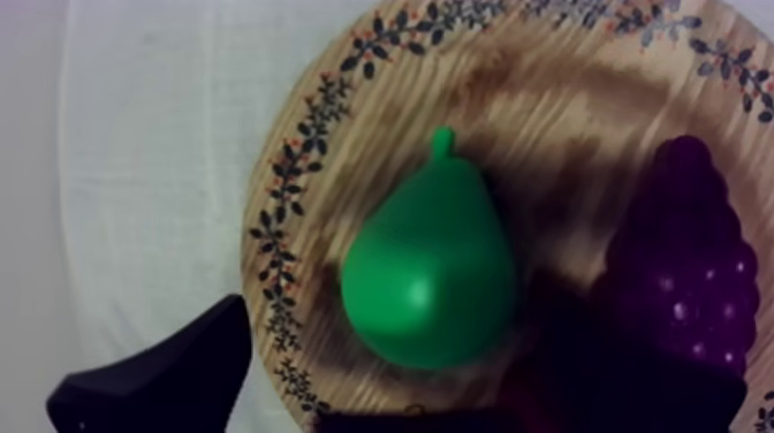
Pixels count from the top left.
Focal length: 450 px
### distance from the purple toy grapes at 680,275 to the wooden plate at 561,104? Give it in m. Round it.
Around 0.09 m.

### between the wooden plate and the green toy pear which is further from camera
The wooden plate.

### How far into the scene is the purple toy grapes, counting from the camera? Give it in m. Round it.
Around 0.13 m.

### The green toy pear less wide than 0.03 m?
No.

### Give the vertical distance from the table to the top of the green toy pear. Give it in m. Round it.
Around 0.06 m.

